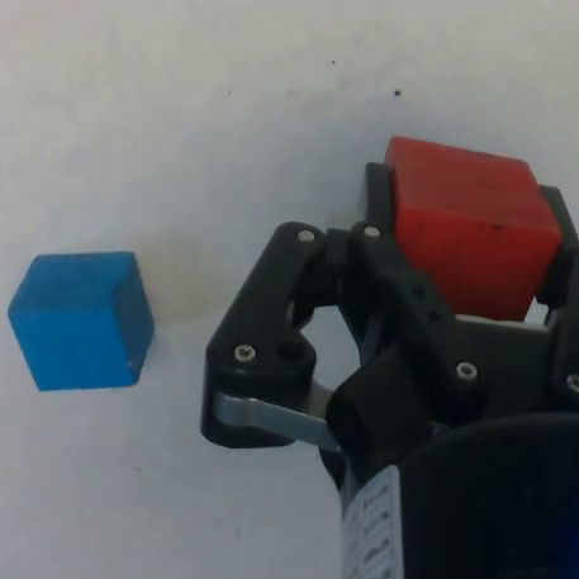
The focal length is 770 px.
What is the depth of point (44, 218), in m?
0.383
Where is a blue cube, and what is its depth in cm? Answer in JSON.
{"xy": [84, 319], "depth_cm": 35.7}
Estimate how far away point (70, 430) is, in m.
0.471
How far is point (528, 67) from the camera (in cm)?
34.5
